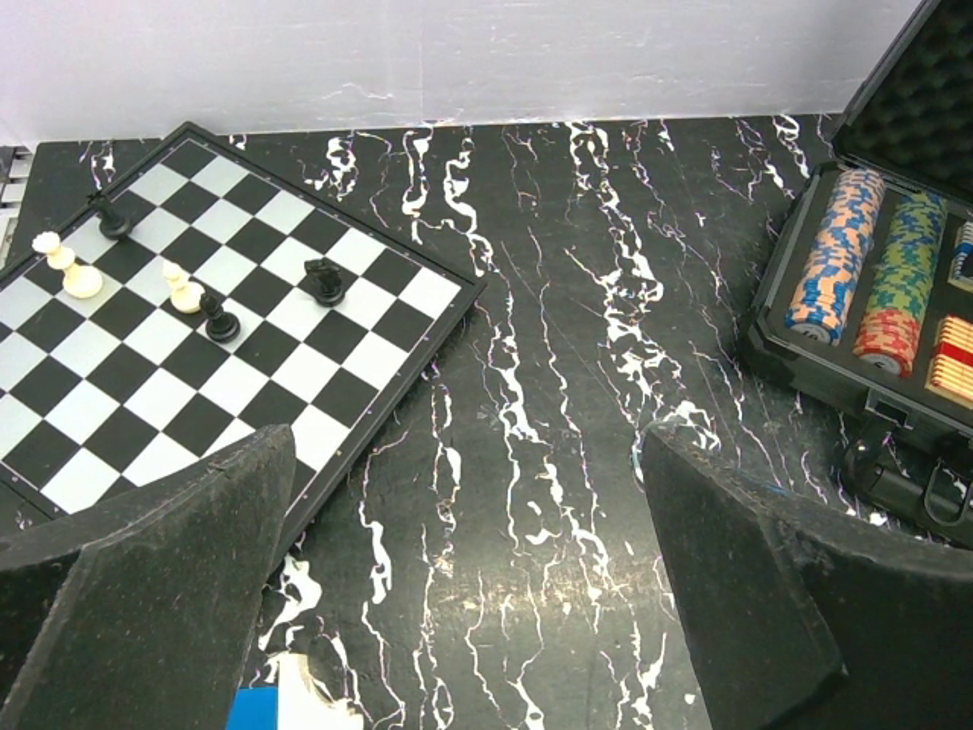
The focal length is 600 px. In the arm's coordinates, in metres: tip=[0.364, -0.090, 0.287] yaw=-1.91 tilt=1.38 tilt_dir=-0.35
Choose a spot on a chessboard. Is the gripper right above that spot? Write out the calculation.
Chessboard: pixel (119, 394)
Going straight down, the gripper lands at: (441, 599)
Offset right in the image ~ -0.230 m
Offset up in the image ~ 0.126 m
Image right, in the arm's axes = (cos(yaw), sin(yaw)) = (cos(-1.91), sin(-1.91)) = (-0.333, -0.943)
Image up, in the arm's axes = (-sin(yaw), cos(yaw)) = (0.943, -0.333)
Move = offset right * image right + offset up * image up = -0.230 * (-0.333, -0.943) + 0.126 * (0.943, -0.333) = (0.195, 0.175) m
Goal = tip + move = (0.364, -0.090) + (0.195, 0.175) = (0.559, 0.085) m
Distance to move = sqrt(0.195**2 + 0.175**2) = 0.262 m
Lined up (within 0.02 m)? 0.262 >= 0.02, so no
